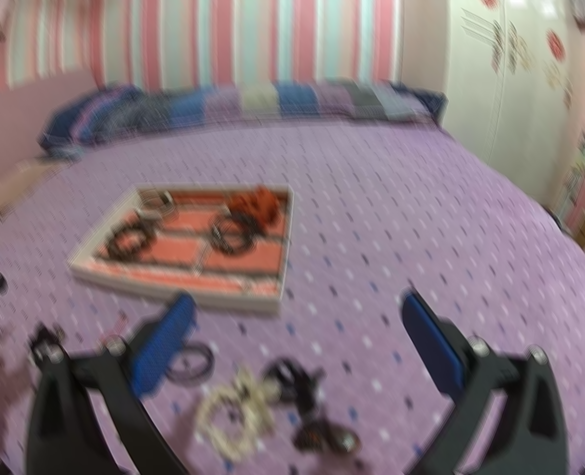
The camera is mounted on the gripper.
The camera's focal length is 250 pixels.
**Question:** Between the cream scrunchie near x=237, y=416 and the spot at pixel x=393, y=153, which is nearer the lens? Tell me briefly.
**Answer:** The cream scrunchie near x=237, y=416 is closer.

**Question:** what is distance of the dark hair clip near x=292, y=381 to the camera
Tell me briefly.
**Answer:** Approximately 17.3cm.

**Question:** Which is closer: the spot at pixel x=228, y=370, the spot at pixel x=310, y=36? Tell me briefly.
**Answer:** I'd say the spot at pixel x=228, y=370.

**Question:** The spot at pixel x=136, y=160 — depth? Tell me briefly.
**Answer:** 69.7cm.

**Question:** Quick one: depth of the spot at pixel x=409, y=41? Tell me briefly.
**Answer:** I'd say 110.4cm.

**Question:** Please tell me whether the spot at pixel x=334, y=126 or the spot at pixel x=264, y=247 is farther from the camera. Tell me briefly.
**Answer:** The spot at pixel x=334, y=126 is deeper.

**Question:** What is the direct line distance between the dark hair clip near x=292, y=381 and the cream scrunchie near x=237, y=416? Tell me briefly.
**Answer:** I get 6.9cm.

